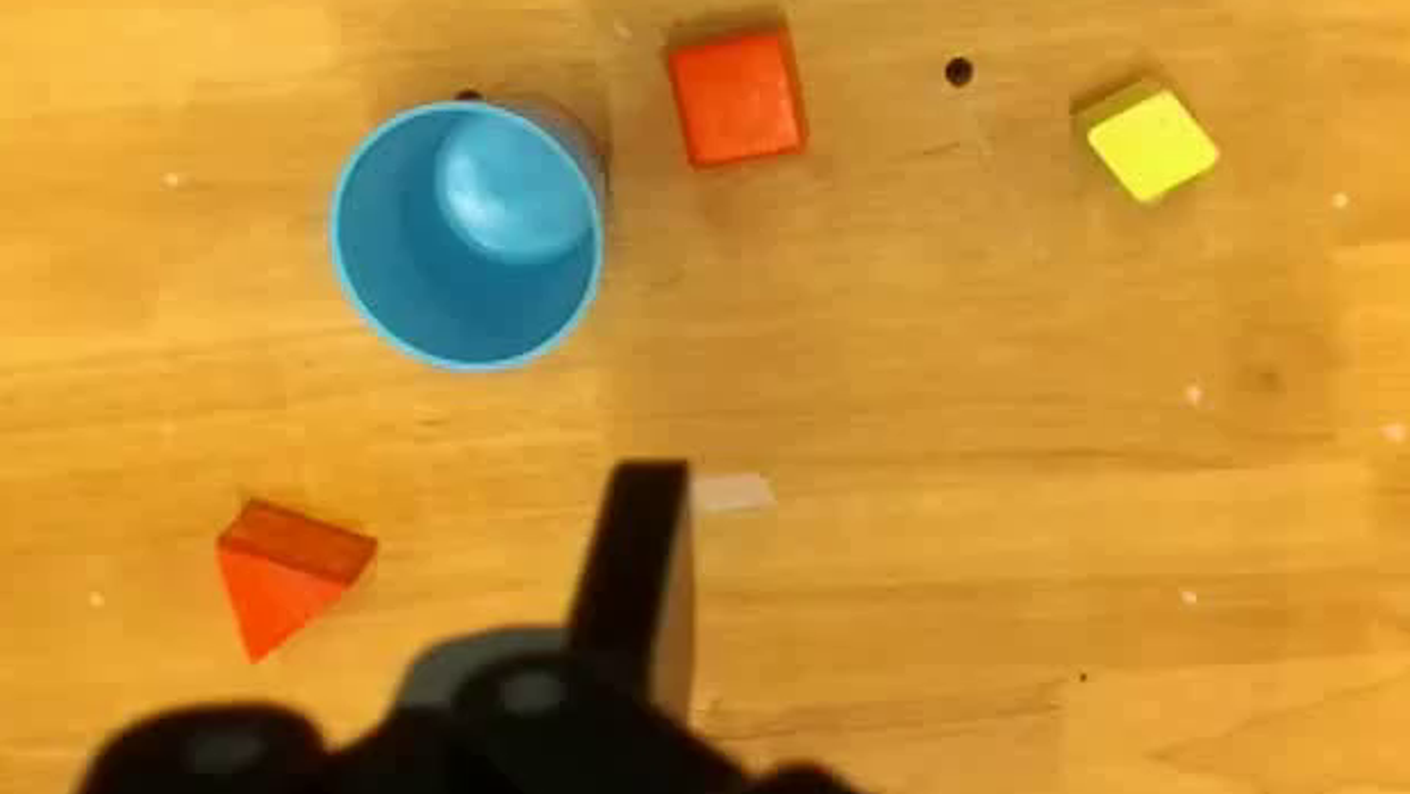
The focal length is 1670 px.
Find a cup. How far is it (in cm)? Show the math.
Location: (469, 235)
Edge pixels: (466, 98), (466, 369)
Span in the image = 369 - 98 = 271 px
True span ≈ 8.7 cm
Depth = focal length * true span / span in the image = 1670 * 8.7 / 271 = 53.6 cm
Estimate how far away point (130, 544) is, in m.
0.587
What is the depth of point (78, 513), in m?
0.583
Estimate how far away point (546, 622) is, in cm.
58.8
